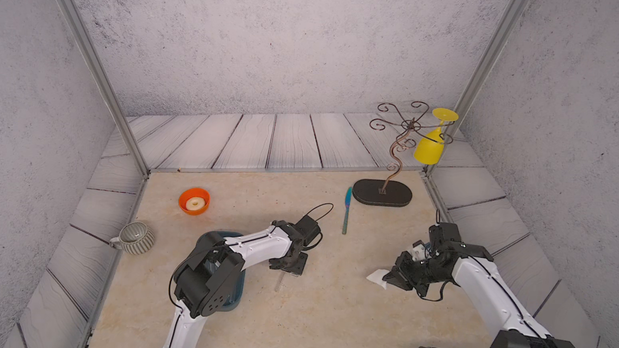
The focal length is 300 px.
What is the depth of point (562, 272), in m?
0.709
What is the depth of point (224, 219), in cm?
108.4
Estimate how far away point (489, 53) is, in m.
0.892
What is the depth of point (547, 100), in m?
0.736
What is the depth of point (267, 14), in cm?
84.3
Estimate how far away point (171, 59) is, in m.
0.934
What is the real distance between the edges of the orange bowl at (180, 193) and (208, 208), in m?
0.116
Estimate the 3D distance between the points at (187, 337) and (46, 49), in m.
0.762
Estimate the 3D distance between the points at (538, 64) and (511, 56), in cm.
9.6
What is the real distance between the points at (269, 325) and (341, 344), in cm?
20.1
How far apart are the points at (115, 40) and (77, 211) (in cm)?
51.2
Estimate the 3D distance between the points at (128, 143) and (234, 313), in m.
0.737
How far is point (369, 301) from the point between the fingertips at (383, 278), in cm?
10.4
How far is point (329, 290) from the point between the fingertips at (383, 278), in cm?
16.6
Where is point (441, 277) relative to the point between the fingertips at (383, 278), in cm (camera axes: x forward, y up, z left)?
-15.3, 4.8, -7.3
